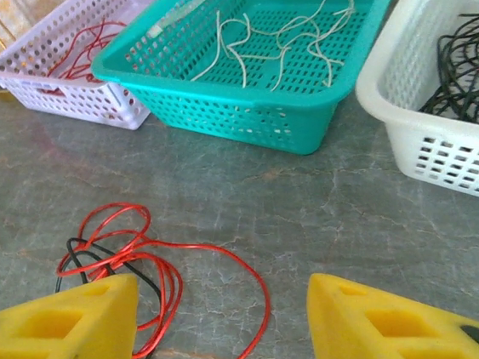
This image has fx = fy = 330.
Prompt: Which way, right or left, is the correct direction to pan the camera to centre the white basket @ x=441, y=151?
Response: right

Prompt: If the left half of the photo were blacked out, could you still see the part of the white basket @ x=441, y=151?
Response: yes

